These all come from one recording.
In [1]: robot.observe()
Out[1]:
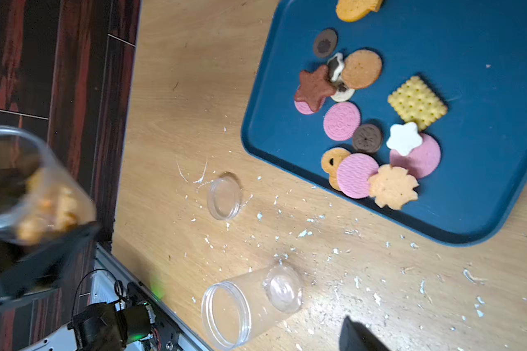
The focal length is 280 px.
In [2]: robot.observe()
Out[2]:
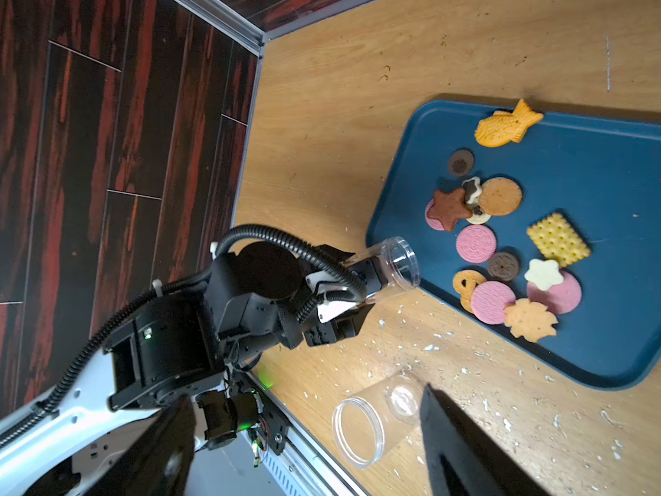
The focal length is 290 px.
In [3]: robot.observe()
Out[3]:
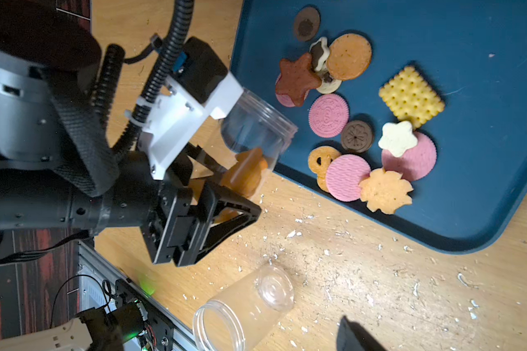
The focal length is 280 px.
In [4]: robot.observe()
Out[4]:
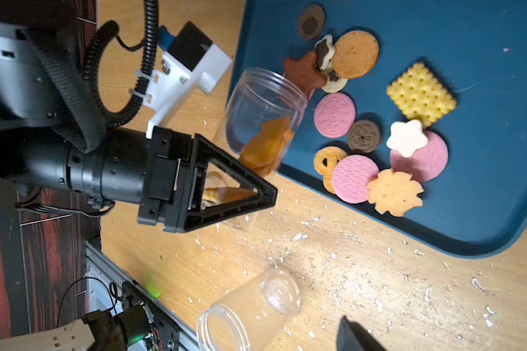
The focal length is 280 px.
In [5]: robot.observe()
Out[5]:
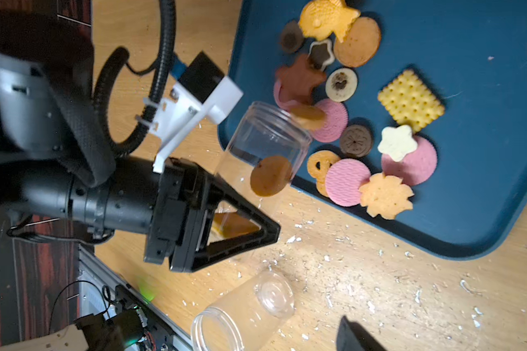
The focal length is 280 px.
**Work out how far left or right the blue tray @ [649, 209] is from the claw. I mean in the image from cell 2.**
right 0.299 metres

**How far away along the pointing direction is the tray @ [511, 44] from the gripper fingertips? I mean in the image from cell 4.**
around 0.159 metres

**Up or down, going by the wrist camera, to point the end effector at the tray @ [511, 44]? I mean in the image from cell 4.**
up

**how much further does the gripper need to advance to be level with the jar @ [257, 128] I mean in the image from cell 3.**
around 0.159 metres

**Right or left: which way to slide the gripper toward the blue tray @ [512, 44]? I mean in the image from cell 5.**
right

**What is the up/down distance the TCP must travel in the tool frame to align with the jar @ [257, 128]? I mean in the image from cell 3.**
up 0.023 metres

